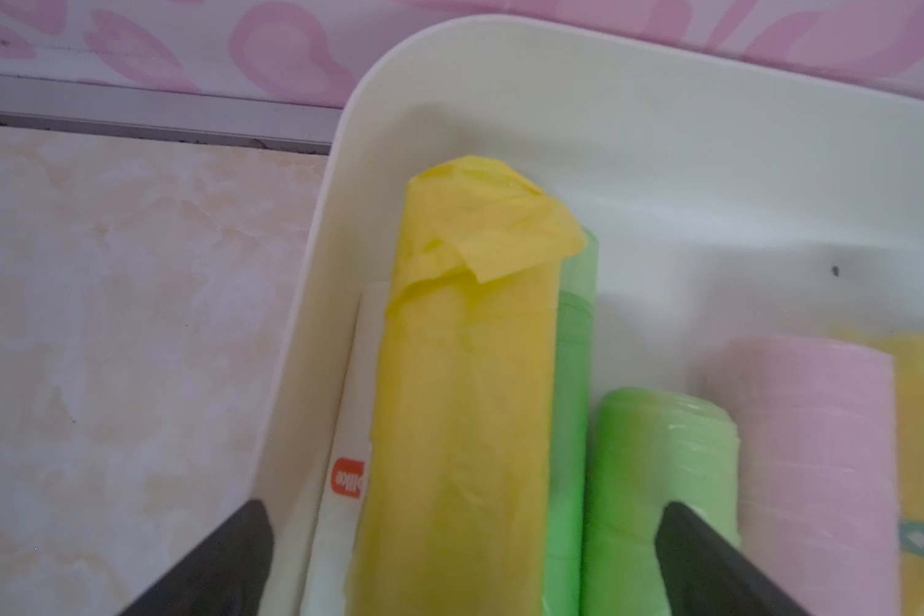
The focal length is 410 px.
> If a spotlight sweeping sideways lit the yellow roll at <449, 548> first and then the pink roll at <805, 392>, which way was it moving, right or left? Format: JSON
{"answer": "right"}
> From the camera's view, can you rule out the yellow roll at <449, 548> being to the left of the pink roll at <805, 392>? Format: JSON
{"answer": "no"}
